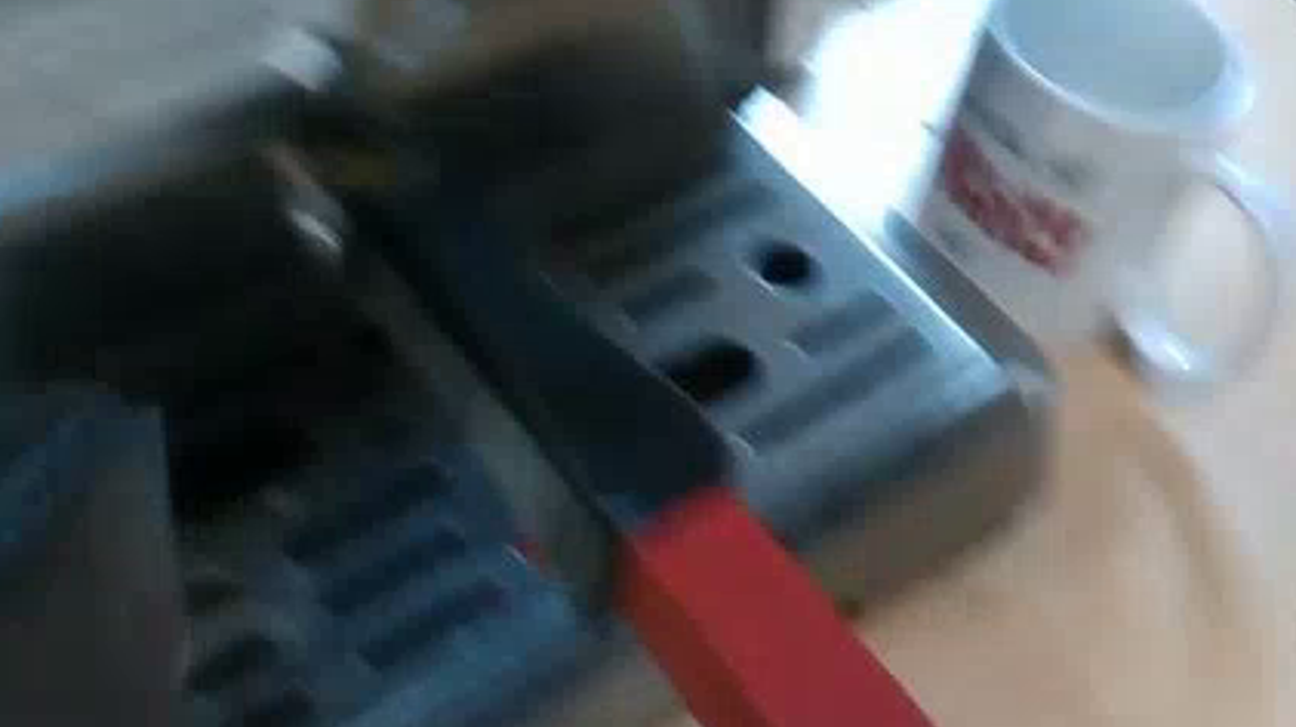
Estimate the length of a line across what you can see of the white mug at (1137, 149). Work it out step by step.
True span ≈ 10.9 cm
Endpoints: (1071, 333), (1191, 3)
Span in pixels = √((1191 - 1071)² + (333 - 3)²) = 351 px
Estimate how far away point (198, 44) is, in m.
0.234
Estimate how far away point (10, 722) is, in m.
0.096
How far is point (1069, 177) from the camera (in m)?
0.537
